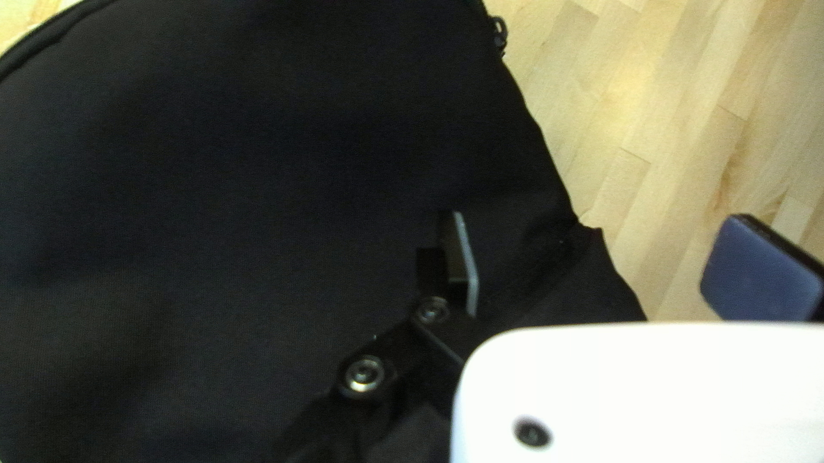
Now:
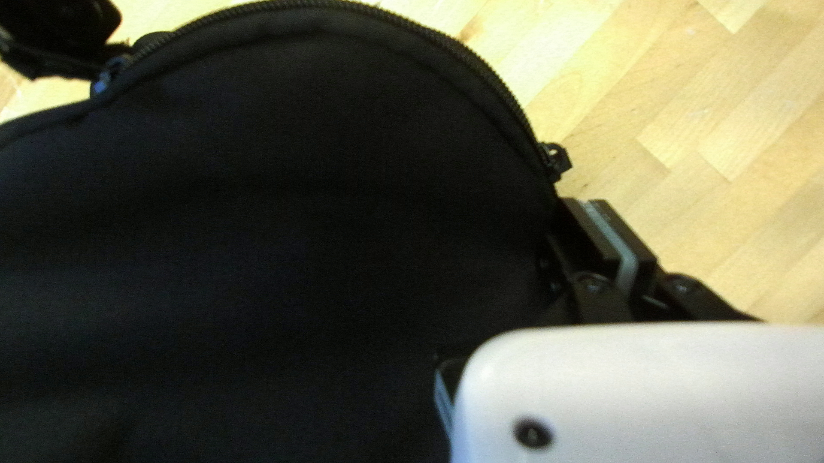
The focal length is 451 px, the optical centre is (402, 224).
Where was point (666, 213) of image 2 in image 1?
[605, 49]
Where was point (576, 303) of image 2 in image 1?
on the gripper
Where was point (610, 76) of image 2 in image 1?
out of view
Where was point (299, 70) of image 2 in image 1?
out of view
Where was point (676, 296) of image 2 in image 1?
on the gripper
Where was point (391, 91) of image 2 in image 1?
out of view
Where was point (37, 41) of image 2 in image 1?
moved
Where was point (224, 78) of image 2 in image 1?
out of view
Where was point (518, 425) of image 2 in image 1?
on the gripper
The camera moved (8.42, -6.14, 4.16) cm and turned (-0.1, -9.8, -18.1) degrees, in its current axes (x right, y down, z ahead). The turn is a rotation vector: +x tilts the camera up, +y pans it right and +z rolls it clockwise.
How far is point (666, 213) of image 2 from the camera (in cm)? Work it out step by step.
In image 1: (605, 49)
Lens distortion: small
With the camera's turn undone = (605, 49) rotated by (0.1, 9.8, 18.1) degrees = (758, 121)
Shift in x = 758 - 666 = 92 px
Pixels from centre = 758 - 402 = 356 px
Depth = (focal length * move right - pixels from centre * move ahead) / shift = (451 * 8.42 - 356 * 4.16) / 92 = (3797.42 - 1480.96) / 92 = 2316.46 / 92 = 25.2 cm
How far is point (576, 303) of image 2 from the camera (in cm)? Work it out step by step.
In image 1: it moves with the camera, so can't triangulate
Depth ≈ 11.3 cm
